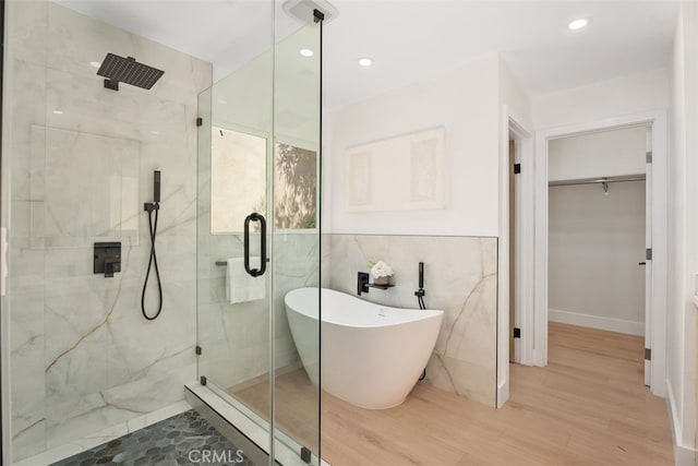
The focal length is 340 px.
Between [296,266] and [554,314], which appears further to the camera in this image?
[554,314]

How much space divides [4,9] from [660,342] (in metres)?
4.13

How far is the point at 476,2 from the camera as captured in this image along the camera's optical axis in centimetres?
189

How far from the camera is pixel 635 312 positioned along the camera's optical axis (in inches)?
157

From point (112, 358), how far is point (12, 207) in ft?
3.39

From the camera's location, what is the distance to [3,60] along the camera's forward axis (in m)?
1.10

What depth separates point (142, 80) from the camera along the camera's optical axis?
2.05 meters

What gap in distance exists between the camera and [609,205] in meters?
4.21

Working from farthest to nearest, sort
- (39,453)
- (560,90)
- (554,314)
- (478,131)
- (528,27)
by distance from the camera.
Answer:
1. (554,314)
2. (560,90)
3. (478,131)
4. (528,27)
5. (39,453)

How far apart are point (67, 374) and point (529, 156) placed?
12.3ft

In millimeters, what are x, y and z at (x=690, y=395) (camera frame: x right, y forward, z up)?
(1774, 1745, -843)

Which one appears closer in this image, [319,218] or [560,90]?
[319,218]

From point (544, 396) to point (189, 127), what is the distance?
10.5 ft

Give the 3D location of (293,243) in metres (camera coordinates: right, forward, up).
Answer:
(-0.27, 1.67, -0.05)

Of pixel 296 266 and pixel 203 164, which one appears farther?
pixel 203 164

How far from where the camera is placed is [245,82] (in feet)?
6.41

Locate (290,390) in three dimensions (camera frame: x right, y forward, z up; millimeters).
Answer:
(-288, 1658, -774)

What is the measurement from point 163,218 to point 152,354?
2.78 feet

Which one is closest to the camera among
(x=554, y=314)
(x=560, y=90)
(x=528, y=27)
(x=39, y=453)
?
(x=39, y=453)

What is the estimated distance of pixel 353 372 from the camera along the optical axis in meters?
2.29

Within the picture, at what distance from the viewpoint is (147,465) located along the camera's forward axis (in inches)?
67.6

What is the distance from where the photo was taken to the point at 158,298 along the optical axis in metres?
2.12

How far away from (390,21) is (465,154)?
1081 millimetres
